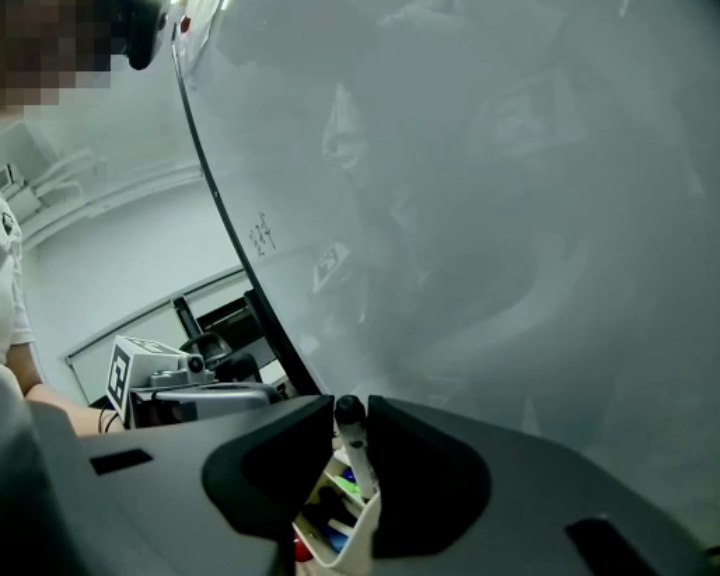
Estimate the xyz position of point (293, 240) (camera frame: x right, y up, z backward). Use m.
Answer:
(-0.043, 0.031, -0.131)

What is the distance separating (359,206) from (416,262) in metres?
0.033

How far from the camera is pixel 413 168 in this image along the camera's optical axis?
6.4 centimetres

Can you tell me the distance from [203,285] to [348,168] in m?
2.374

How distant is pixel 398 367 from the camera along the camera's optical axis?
0.112 metres

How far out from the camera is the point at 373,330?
0.113 m

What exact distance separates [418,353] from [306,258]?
86mm

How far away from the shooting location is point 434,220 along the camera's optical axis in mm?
67

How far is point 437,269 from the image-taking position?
74 mm

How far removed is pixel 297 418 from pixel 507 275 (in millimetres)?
91

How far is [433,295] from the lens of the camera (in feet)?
0.261

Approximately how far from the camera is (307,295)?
0.147 metres

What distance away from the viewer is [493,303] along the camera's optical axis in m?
0.064

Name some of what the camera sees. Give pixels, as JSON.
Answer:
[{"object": "black-capped marker", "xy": [352, 447]}]

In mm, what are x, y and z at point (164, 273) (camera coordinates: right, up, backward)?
(-1888, 147, -1601)

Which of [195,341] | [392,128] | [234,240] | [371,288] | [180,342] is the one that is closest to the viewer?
[392,128]

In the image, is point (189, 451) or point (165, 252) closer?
point (189, 451)

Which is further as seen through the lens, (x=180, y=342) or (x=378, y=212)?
(x=180, y=342)
